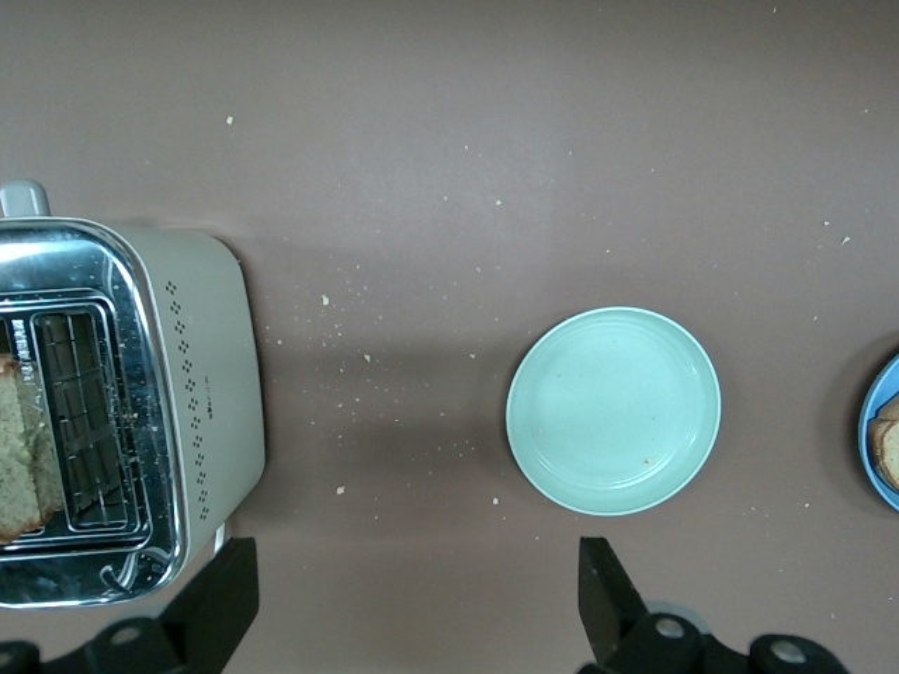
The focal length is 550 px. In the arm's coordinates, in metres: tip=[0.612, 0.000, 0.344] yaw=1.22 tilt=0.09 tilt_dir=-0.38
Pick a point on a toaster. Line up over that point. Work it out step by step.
Toaster: at (127, 326)
Spot straight below the gripper: (443, 343)
Error right in the picture ≈ -0.183 m
Error up in the picture ≈ 0.048 m
Picture right, in the arm's axes = (cos(yaw), sin(yaw)) = (cos(1.22), sin(1.22)) = (0.344, 0.939)
Picture up, in the arm's axes = (-sin(yaw), cos(yaw)) = (-0.939, 0.344)
Move = error right × picture right + error up × picture up = -0.183 × (0.344, 0.939) + 0.048 × (-0.939, 0.344) = (-0.108, -0.155) m
New position = tip + move = (0.612, 0.000) + (-0.108, -0.155) = (0.504, -0.155) m
Length of the move = √((-0.108)² + (-0.155)²) = 0.189 m
Lined up to begin with (within 0.02 m)? 0.189 ≥ 0.02, so no
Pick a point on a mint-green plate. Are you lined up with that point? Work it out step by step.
Mint-green plate: at (613, 410)
Spot straight below the gripper: (443, 343)
Error right in the picture ≈ 0.159 m
Error up in the picture ≈ -0.068 m
Picture right, in the arm's axes = (cos(yaw), sin(yaw)) = (cos(1.22), sin(1.22)) = (0.344, 0.939)
Picture up, in the arm's axes = (-sin(yaw), cos(yaw)) = (-0.939, 0.344)
Move = error right × picture right + error up × picture up = 0.159 × (0.344, 0.939) + (-0.068) × (-0.939, 0.344) = (0.119, 0.126) m
New position = tip + move = (0.612, 0.000) + (0.119, 0.126) = (0.731, 0.126) m
Length of the move = √(0.119² + 0.126²) = 0.173 m
Lined up (within 0.02 m)? 0.173 ≥ 0.02, so no
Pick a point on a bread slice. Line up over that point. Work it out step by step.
Bread slice: at (30, 466)
Spot straight below the gripper: (443, 343)
Error right in the picture ≈ -0.251 m
Error up in the picture ≈ -0.036 m
Picture right, in the arm's axes = (cos(yaw), sin(yaw)) = (cos(1.22), sin(1.22)) = (0.344, 0.939)
Picture up, in the arm's axes = (-sin(yaw), cos(yaw)) = (-0.939, 0.344)
Move = error right × picture right + error up × picture up = -0.251 × (0.344, 0.939) + (-0.036) × (-0.939, 0.344) = (-0.053, -0.248) m
New position = tip + move = (0.612, 0.000) + (-0.053, -0.248) = (0.559, -0.248) m
Length of the move = √((-0.053)² + (-0.248)²) = 0.254 m
Lined up to begin with (within 0.02 m)? 0.254 ≥ 0.02, so no
